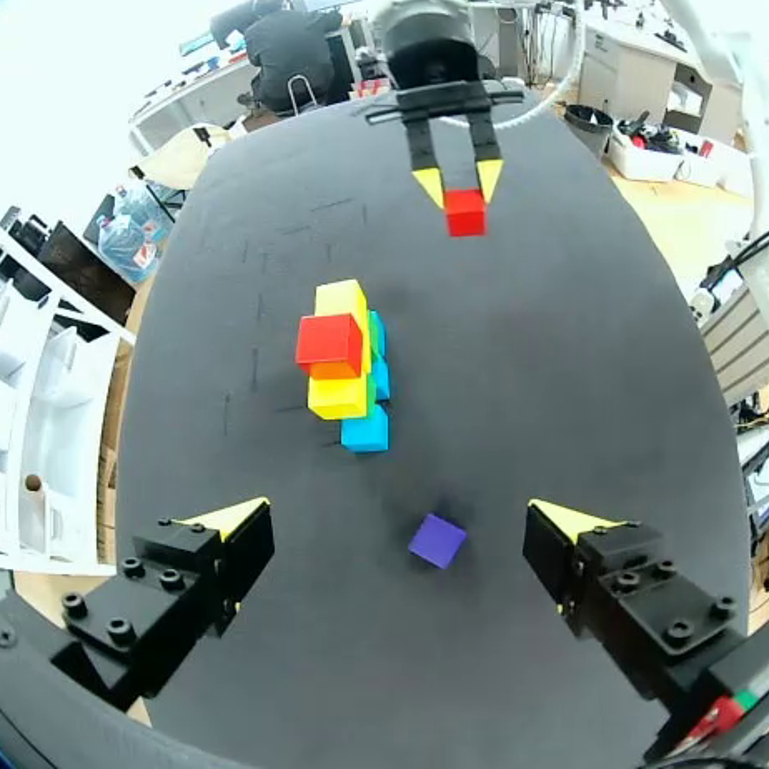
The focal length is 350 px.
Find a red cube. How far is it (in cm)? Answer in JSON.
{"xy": [332, 340], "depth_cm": 18.9}
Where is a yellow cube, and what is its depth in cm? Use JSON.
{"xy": [332, 398], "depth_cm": 20.8}
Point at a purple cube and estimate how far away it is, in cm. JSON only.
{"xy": [438, 540], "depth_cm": 21.9}
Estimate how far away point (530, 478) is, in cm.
25.2
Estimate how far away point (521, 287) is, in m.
0.316
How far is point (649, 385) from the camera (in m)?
0.257
